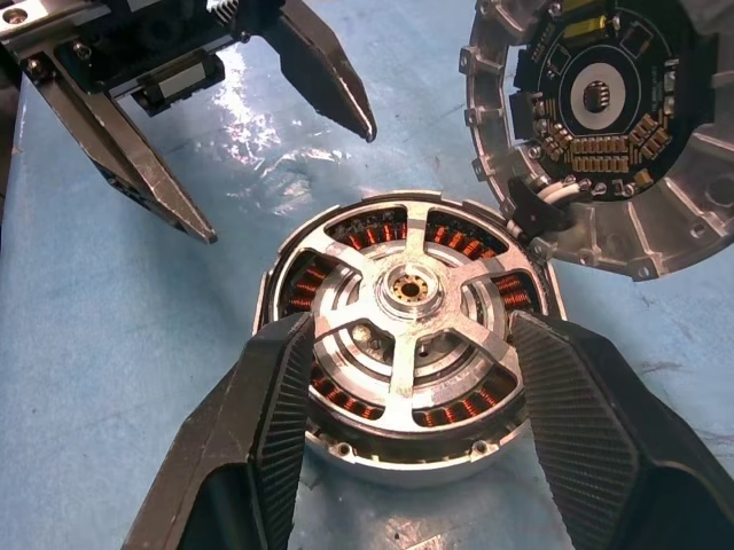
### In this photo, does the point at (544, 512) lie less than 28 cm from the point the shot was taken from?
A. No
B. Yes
B.

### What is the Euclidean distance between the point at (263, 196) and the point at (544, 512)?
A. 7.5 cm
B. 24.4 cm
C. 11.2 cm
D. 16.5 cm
D.

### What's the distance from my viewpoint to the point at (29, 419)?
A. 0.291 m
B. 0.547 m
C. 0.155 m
C.

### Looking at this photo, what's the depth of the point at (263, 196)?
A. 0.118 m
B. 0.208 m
B.

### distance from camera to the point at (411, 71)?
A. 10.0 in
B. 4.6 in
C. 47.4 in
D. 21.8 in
A.

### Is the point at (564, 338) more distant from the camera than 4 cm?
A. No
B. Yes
B.

